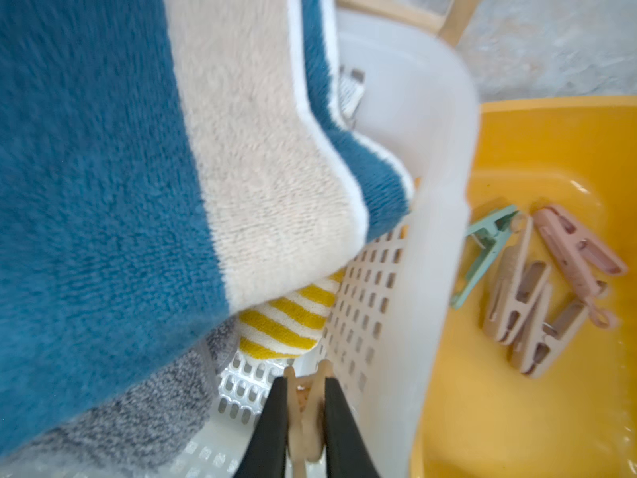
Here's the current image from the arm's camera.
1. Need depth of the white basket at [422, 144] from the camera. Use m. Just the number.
0.121
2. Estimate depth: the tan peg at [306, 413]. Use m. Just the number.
0.078
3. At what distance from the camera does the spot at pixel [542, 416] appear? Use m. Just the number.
0.181
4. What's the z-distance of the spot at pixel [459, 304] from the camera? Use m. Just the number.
0.186
